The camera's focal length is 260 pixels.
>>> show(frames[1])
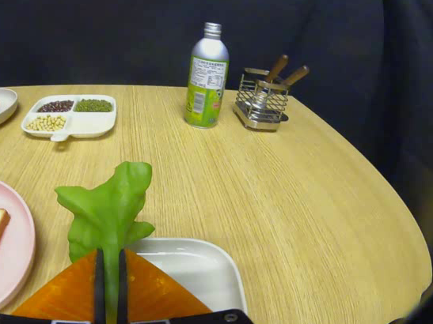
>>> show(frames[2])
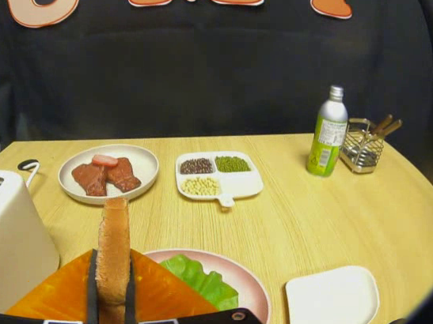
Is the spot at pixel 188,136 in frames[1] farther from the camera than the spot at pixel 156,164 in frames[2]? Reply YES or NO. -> NO
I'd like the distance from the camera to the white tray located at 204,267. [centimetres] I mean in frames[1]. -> Approx. 22cm
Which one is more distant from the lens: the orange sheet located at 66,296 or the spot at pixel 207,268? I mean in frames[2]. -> The spot at pixel 207,268
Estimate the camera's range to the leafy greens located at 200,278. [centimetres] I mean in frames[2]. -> Approx. 28cm
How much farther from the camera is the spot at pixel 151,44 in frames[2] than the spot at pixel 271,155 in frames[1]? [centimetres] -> 20cm
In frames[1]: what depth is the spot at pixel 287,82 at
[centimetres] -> Approx. 45cm
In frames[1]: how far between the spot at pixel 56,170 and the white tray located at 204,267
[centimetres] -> Approx. 24cm
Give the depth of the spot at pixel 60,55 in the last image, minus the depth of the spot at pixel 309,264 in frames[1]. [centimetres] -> 39cm
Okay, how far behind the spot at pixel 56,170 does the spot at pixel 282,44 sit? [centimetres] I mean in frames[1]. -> Approx. 41cm
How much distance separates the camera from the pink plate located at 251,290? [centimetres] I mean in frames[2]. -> Approx. 27cm
